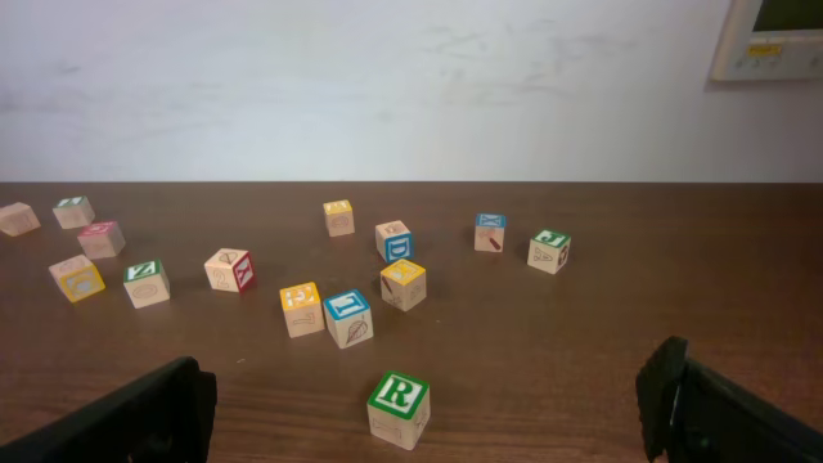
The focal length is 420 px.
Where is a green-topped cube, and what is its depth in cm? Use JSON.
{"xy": [399, 405], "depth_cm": 25.2}
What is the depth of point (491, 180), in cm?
62.0
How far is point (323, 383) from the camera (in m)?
0.306
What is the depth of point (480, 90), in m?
0.556
